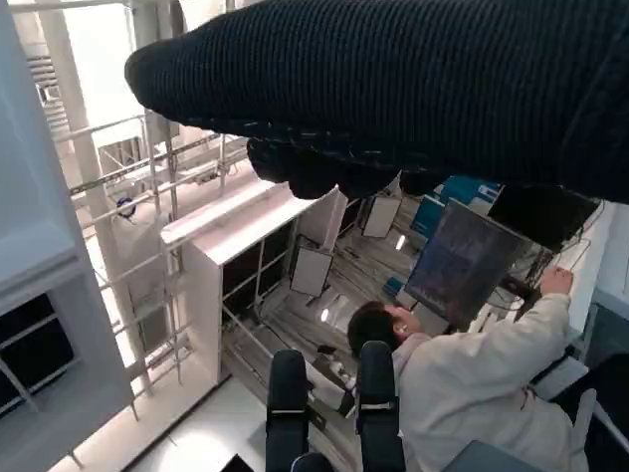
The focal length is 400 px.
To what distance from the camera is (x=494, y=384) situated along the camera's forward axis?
87.6 centimetres

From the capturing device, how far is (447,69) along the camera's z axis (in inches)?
2.38

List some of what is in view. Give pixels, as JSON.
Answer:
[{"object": "person", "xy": [472, 376]}, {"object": "screen", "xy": [461, 262]}]

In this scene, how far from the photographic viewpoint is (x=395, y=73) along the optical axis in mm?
64

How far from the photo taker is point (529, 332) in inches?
34.43

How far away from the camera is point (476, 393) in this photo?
34.99 inches

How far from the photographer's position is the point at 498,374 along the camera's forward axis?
0.867 m
